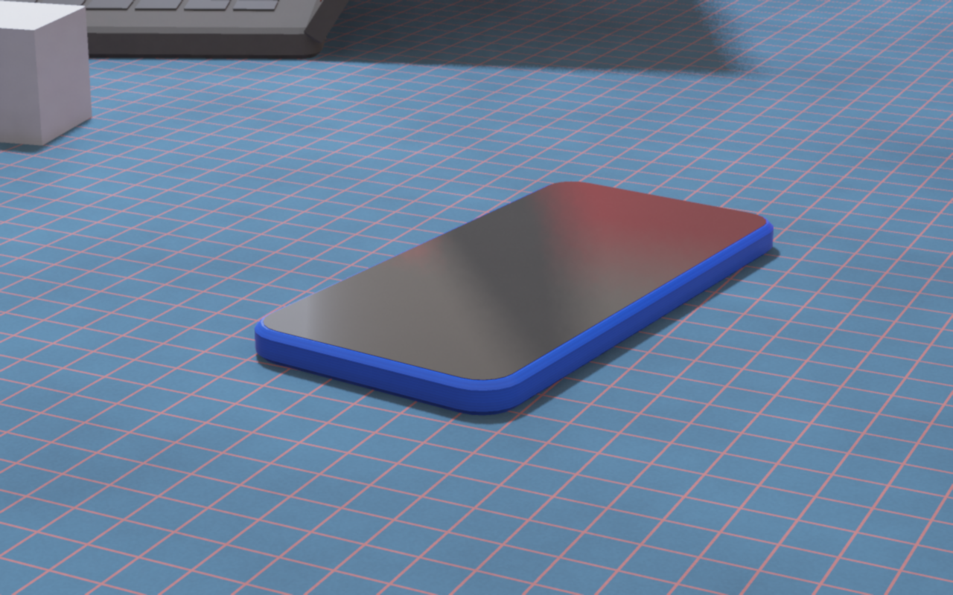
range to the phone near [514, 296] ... 48.3 cm.
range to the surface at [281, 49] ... 74.9 cm.
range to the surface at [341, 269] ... 52.6 cm.
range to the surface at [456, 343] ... 45.3 cm.
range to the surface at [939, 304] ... 50.3 cm.
